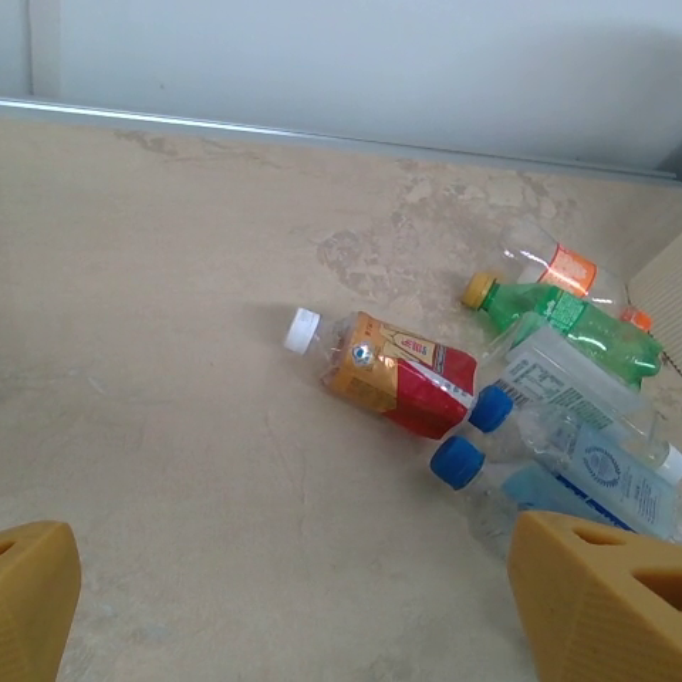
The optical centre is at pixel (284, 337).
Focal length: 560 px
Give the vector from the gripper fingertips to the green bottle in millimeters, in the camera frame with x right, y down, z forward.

(259, -32, 348)

